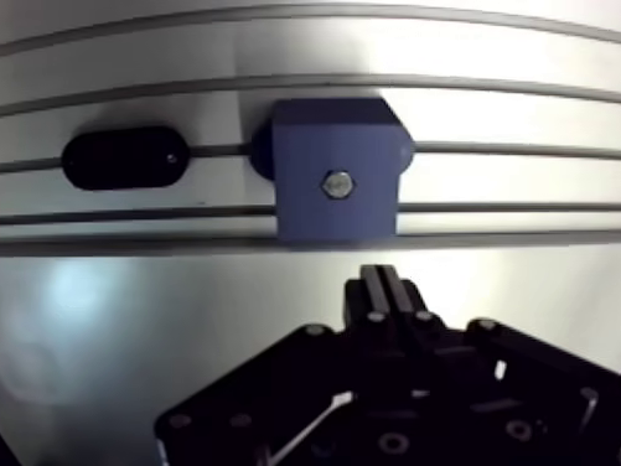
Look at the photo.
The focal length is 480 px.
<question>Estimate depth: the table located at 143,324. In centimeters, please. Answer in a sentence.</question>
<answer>The scene depth at the table located at 143,324 is 40.8 centimetres.</answer>
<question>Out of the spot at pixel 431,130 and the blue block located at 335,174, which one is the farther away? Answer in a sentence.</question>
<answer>Measured from the camera, the farther of the spot at pixel 431,130 and the blue block located at 335,174 is the spot at pixel 431,130.</answer>
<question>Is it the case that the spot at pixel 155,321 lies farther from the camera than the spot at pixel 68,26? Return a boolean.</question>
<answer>true</answer>
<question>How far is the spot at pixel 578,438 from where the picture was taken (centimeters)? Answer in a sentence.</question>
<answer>In camera coordinates, the spot at pixel 578,438 has a depth of 9.0 centimetres.</answer>
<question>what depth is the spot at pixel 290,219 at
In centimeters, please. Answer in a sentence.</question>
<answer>Along the camera's viewing axis, the spot at pixel 290,219 is 29.2 centimetres out.</answer>
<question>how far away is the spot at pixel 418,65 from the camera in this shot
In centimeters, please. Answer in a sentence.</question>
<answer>Seen from the camera, the spot at pixel 418,65 lies at a depth of 31.3 centimetres.</answer>
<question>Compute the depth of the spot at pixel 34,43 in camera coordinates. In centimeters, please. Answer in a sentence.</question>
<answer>In this image, the depth of the spot at pixel 34,43 is roughly 29.9 centimetres.</answer>
